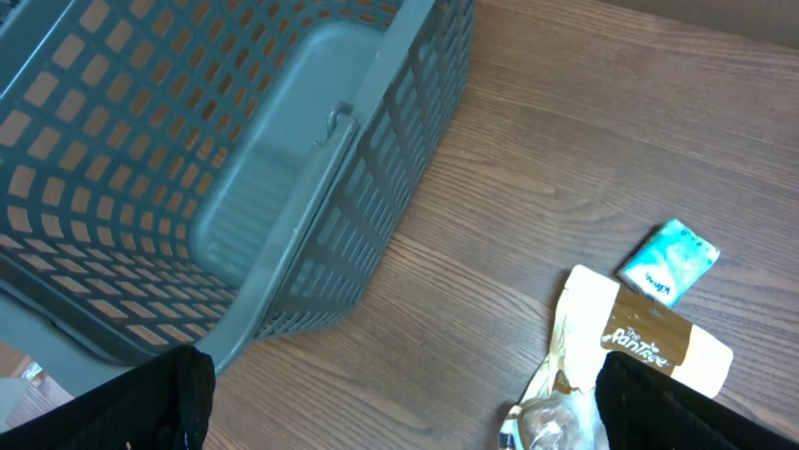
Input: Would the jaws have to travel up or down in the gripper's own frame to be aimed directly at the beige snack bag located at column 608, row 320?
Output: down
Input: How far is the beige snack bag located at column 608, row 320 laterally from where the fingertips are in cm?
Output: 18.5 centimeters to the right
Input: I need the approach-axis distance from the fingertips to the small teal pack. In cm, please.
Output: 25.6 centimeters
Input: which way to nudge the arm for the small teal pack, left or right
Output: right
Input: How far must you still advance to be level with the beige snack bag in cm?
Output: 21.4 centimeters
